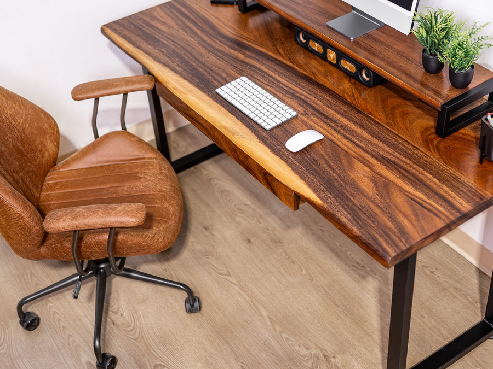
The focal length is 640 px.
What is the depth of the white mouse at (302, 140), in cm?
194.2
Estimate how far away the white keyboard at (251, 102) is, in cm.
213.7
